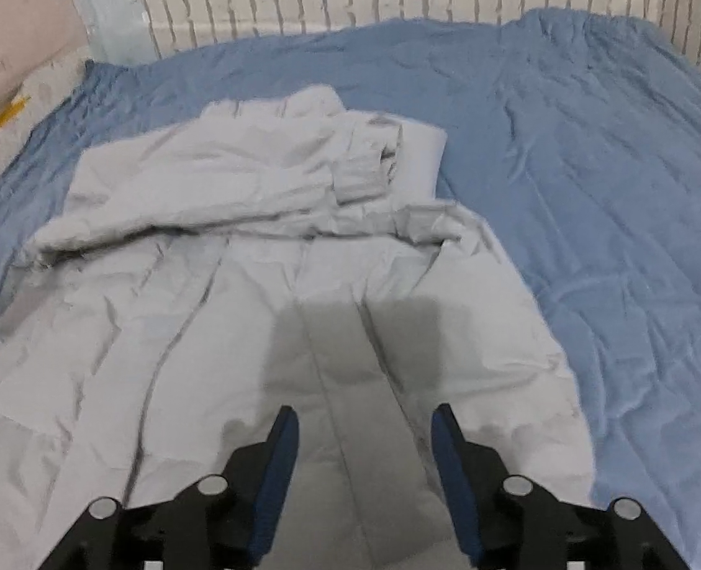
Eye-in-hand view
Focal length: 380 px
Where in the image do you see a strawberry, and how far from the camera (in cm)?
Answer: Not in the image.
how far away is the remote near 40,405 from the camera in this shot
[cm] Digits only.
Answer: Remote not visible.
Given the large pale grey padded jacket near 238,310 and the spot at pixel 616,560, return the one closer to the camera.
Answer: spot at pixel 616,560
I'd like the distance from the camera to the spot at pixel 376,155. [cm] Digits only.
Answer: 30.7
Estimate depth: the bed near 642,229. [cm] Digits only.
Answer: 30.5
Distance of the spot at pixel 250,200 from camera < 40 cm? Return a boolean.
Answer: True
